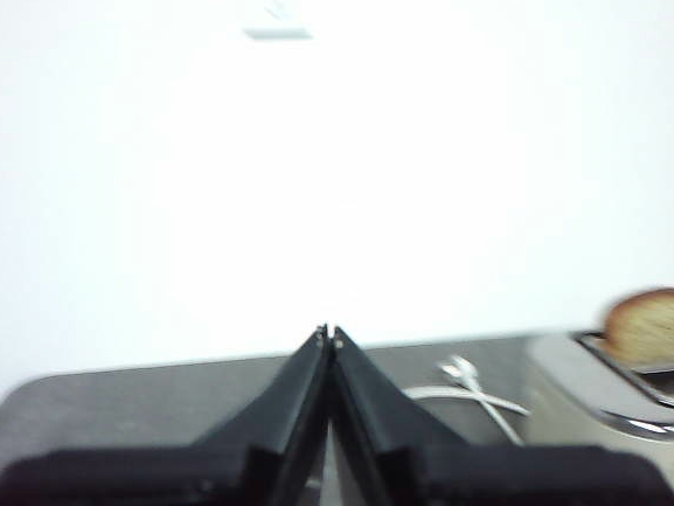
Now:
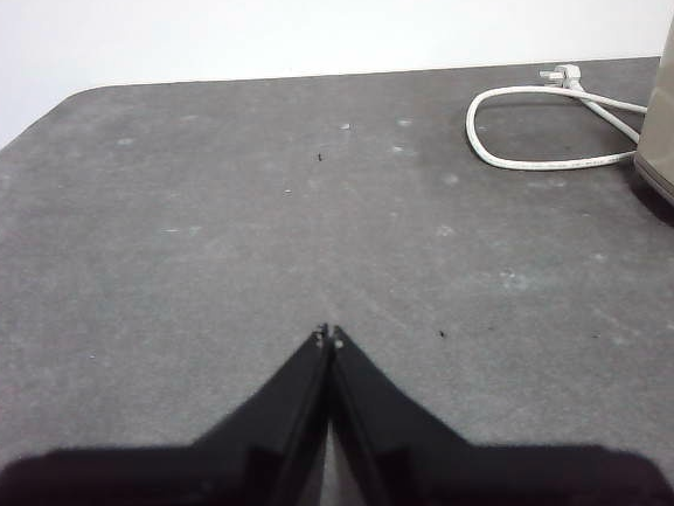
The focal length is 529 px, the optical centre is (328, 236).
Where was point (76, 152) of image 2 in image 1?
hidden
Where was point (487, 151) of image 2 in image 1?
hidden
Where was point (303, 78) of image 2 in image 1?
[237, 362]
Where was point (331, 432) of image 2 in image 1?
on the gripper
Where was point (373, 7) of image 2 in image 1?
[298, 302]
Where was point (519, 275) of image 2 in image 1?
out of view
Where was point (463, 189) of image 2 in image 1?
out of view
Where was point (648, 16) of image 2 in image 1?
[523, 302]
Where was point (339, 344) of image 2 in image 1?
on the gripper
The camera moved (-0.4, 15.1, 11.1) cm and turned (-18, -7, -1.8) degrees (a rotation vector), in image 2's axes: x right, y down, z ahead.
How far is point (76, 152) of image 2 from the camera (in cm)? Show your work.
Match in image 1: hidden, so can't triangulate
Depth by eye ~ 56.6 cm
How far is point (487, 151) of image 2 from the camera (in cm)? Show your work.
Match in image 1: hidden, so can't triangulate
Depth by eye ~ 51.8 cm
